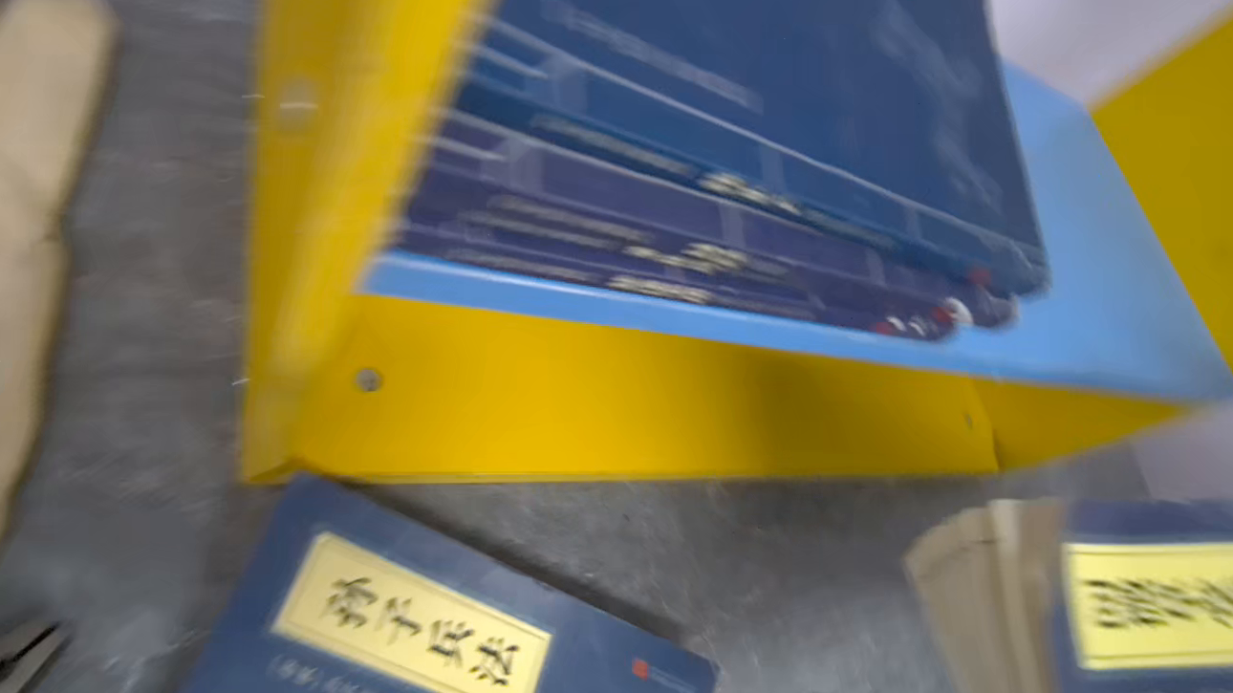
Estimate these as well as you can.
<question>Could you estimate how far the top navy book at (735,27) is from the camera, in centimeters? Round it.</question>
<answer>14cm</answer>
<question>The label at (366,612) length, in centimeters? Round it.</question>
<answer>9cm</answer>
